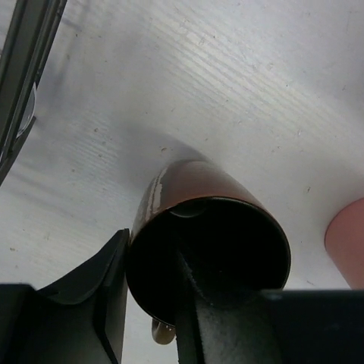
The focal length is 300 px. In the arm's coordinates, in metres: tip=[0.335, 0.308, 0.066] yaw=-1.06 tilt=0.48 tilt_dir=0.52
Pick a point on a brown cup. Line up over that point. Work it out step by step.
Brown cup: at (204, 190)
Spot straight below the gripper: (147, 184)
Gap right in the picture ~ 0.022 m
Gap up in the picture ~ 0.030 m (measured in the arm's xy plane; from this camera angle, the point appears below the landing spot)
Picture right, in the arm's axes = (cos(yaw), sin(yaw)) = (cos(-1.06), sin(-1.06)) = (0.489, -0.872)
Picture up, in the arm's axes = (-sin(yaw), cos(yaw)) = (0.872, 0.489)
Move = gap right * picture right + gap up * picture up = 0.022 * (0.489, -0.872) + 0.030 * (0.872, 0.489) = (0.037, -0.005) m
Goal = tip + move = (0.335, 0.308) + (0.037, -0.005) = (0.372, 0.303) m
Distance to move = sqrt(0.037**2 + (-0.005)**2) = 0.037 m
Lined up already (within 0.02 m)? 0.037 >= 0.02, so no
